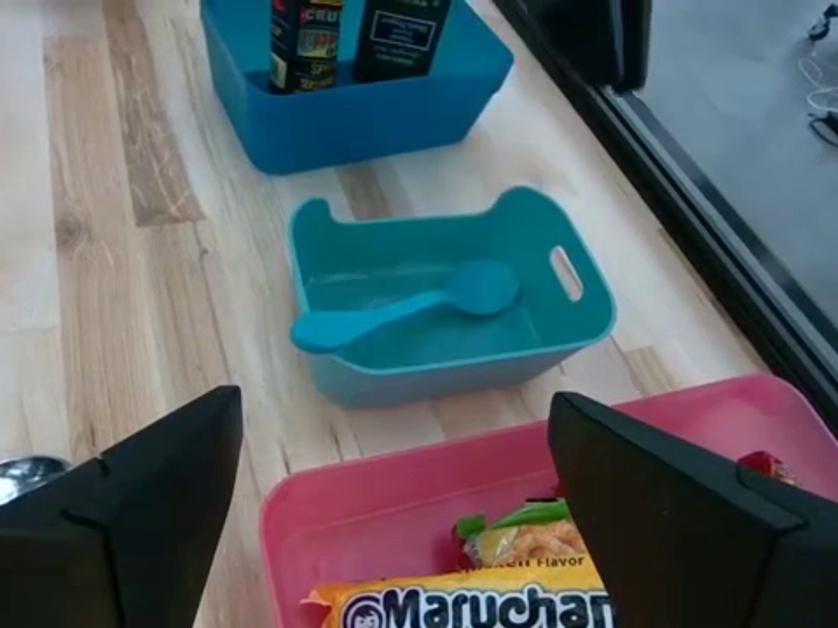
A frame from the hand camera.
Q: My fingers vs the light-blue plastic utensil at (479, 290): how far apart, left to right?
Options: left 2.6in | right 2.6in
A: right 2.6in
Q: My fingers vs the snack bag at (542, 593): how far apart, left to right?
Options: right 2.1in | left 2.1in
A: right 2.1in
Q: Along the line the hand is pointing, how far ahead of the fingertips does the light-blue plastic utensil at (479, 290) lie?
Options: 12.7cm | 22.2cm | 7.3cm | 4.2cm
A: 22.2cm
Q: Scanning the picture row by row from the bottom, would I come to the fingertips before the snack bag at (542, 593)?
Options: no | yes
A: no
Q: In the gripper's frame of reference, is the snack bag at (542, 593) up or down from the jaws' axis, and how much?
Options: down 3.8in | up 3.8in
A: down 3.8in
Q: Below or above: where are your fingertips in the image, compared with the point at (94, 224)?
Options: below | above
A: below
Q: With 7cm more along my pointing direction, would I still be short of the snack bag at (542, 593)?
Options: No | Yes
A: No
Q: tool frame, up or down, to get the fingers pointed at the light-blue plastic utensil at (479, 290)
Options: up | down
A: down
